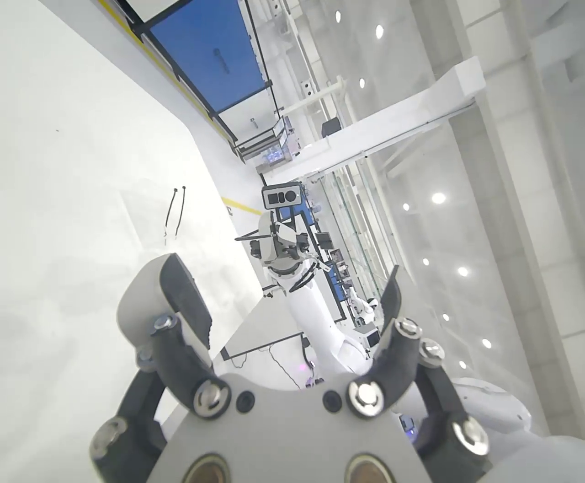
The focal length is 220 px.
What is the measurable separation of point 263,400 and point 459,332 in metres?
5.206

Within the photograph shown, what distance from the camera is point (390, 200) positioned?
4486 millimetres

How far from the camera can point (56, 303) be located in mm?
181

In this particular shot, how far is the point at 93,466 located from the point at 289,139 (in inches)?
176.12

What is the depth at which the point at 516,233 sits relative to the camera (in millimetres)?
2451

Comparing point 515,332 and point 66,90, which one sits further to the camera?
point 515,332

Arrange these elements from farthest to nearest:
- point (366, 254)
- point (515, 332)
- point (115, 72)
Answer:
1. point (366, 254)
2. point (515, 332)
3. point (115, 72)

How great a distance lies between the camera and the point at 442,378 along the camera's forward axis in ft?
0.247

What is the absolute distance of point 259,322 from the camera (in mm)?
1501

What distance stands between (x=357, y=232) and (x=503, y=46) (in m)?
3.451

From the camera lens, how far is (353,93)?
13.261 ft

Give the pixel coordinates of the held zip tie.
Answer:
[249, 237]

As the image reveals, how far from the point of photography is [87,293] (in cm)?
20.9

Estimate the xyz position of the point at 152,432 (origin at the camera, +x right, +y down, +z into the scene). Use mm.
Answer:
(-47, 61, 70)

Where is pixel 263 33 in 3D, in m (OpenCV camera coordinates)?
(-0.449, -4.035, 3.682)

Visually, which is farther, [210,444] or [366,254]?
[366,254]

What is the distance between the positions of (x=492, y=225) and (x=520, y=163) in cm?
88.3

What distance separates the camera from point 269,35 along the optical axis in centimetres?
371.1
